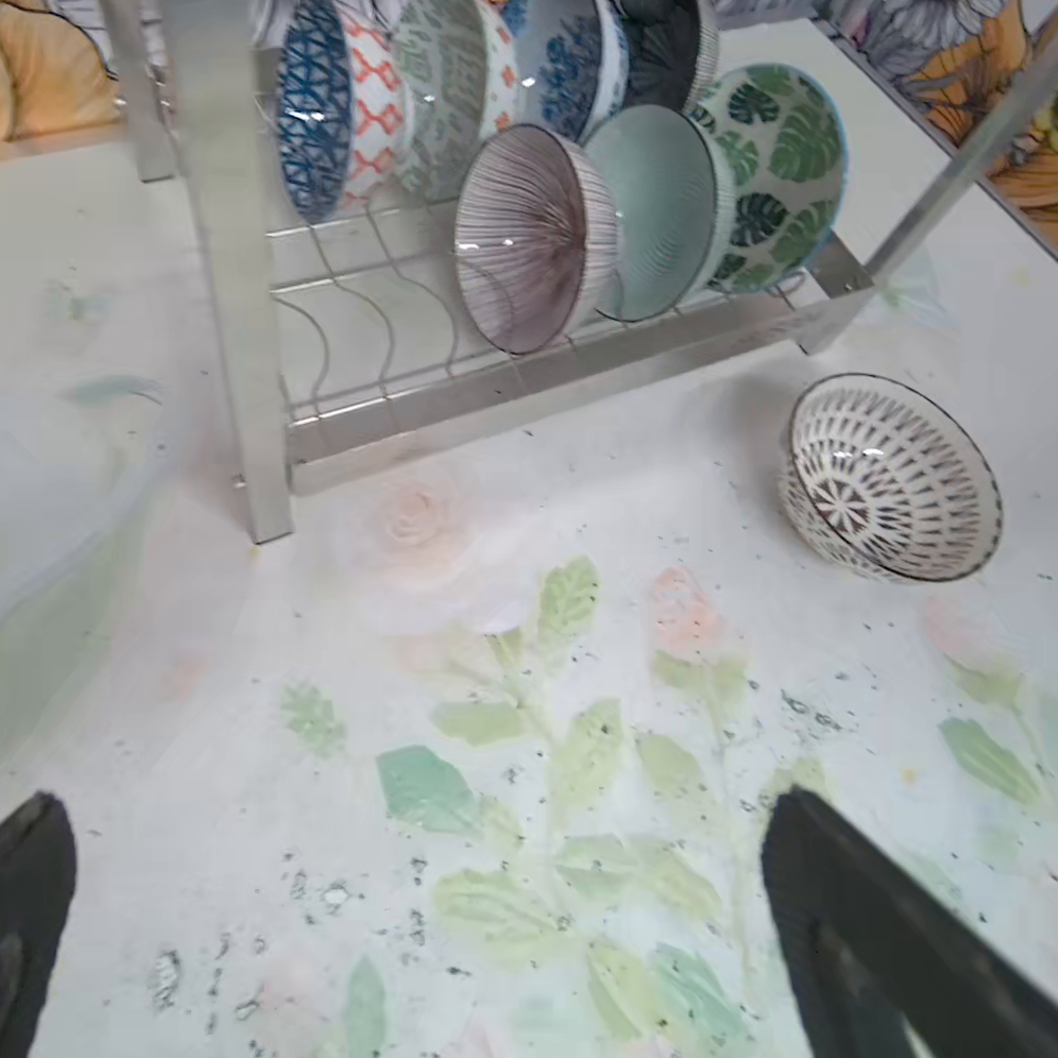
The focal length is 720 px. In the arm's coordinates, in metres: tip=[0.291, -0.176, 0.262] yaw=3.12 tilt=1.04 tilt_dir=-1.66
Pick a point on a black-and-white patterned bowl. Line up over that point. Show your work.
Black-and-white patterned bowl: pixel (887, 491)
Where the gripper would land: (351, 902)
Gap right in the image ≈ 0.303 m
Gap up in the image ≈ 0.188 m
Image right, in the arm's axes = (cos(yaw), sin(yaw)) = (cos(3.12), sin(3.12)) = (-1.000, 0.022)
Image up, in the arm's axes = (-sin(yaw), cos(yaw)) = (-0.022, -1.000)
Move = gap right * image right + gap up * image up = 0.303 * (-1.000, 0.022) + 0.188 * (-0.022, -1.000) = (-0.307, -0.181) m
Target = tip + move = (0.291, -0.176) + (-0.307, -0.181) = (-0.016, -0.357) m
Length of the move = sqrt((-0.307)^2 + (-0.181)^2) = 0.356 m
Already lined up (within 0.02 m)? 0.356 >= 0.02, so no
